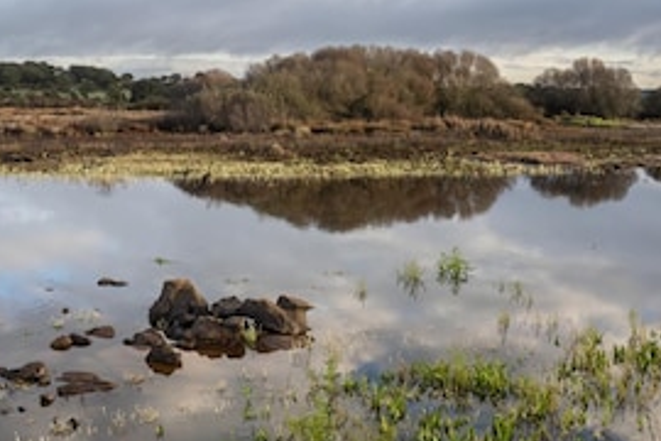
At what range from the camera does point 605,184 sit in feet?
167

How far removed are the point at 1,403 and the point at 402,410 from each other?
728 cm

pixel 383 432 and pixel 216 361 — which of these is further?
pixel 216 361

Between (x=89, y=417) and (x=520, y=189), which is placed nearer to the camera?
(x=89, y=417)

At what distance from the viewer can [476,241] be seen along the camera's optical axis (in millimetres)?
32616

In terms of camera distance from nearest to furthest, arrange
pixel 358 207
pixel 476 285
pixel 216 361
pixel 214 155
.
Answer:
1. pixel 216 361
2. pixel 476 285
3. pixel 358 207
4. pixel 214 155

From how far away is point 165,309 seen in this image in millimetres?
21530

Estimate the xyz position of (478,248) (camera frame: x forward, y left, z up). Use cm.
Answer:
(3109, -534, -102)

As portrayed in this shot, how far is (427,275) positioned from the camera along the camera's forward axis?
86.4 feet

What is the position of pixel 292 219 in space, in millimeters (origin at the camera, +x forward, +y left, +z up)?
(37608, 1524, -14)

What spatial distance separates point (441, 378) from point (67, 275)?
47.5 ft

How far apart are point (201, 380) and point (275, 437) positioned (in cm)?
352

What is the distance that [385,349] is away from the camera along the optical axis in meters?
19.1

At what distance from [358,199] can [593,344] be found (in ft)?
85.6

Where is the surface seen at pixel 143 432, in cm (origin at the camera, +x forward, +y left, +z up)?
(1474, 309, -355)

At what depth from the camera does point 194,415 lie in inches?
611

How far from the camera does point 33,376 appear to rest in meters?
17.3

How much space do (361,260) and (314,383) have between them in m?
12.3

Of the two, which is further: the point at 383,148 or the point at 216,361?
the point at 383,148

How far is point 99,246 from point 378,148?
136 ft

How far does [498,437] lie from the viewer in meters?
13.3

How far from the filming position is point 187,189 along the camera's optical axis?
153 ft

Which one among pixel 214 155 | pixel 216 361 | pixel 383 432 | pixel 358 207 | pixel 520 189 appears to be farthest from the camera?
pixel 214 155
